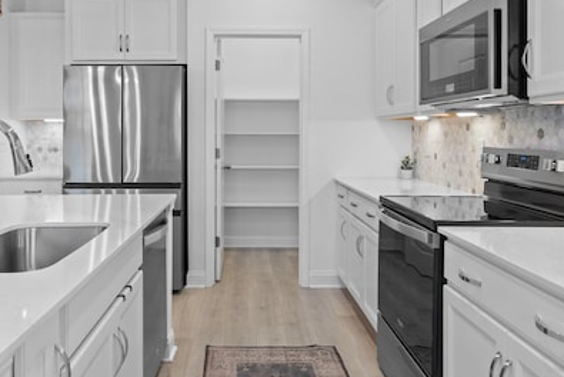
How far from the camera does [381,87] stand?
13.0ft

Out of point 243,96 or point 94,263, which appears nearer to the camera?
point 94,263

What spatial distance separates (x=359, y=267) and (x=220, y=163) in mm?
1496

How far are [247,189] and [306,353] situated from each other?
9.45ft

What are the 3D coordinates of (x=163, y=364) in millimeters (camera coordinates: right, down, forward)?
(-625, 919, 2792)

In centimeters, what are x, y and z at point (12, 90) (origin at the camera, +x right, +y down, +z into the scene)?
(-231, -84, 431)

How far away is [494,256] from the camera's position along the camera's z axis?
5.09 ft

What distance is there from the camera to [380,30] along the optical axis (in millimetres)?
3957

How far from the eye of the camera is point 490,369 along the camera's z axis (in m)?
1.64

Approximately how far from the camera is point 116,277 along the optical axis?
1.67 m

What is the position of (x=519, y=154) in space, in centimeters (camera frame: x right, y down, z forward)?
(106, -16, 242)

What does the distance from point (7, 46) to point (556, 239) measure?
4274mm

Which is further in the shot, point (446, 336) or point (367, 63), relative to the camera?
point (367, 63)

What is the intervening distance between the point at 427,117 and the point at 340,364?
1.65 metres

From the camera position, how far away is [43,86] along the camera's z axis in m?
4.33

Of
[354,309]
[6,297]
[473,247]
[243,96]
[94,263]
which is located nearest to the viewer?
[6,297]

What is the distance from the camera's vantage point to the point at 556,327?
4.33ft

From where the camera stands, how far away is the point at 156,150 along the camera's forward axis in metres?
3.93

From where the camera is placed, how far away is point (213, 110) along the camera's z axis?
413cm

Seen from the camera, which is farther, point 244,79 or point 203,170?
point 244,79

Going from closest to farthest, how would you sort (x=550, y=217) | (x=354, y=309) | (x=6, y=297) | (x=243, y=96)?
1. (x=6, y=297)
2. (x=550, y=217)
3. (x=354, y=309)
4. (x=243, y=96)

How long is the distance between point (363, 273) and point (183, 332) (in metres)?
1.17

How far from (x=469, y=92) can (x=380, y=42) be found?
1834mm
